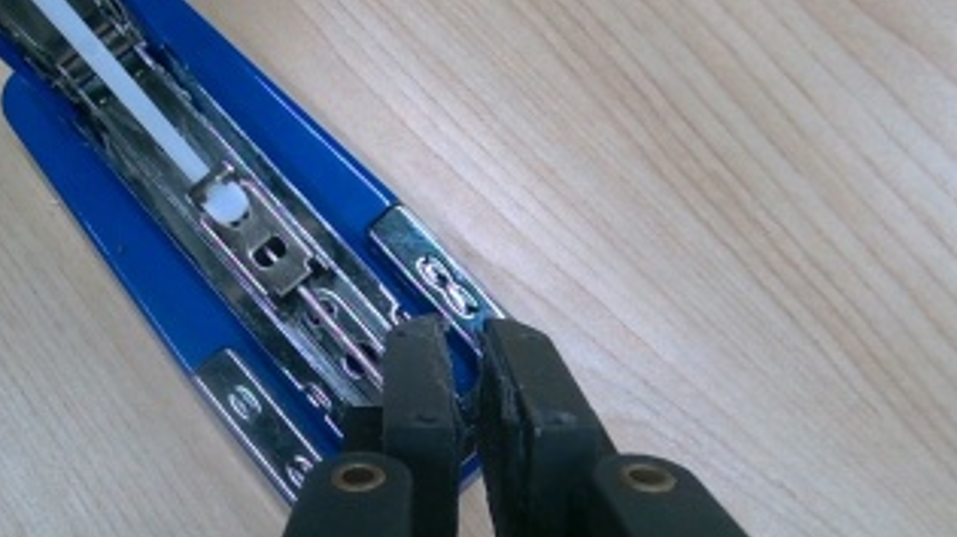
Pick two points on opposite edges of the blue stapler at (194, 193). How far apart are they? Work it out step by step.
Actual size ≈ 5.1 cm
Endpoints: (110, 261), (300, 109)
Size in pixels = √((300 - 110)² + (261 - 109)²) = 243 px
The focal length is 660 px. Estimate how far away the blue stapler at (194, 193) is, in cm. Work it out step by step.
Depth = focal length × actual size / size in pixels = 660 × 5.1 / 243 = 13.9 cm
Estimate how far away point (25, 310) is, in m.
0.14
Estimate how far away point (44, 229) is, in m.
0.15
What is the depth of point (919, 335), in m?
0.14
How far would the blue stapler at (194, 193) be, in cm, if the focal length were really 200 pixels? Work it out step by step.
Depth = focal length × actual size / size in pixels = 200 × 5.1 / 243 = 4.2 cm
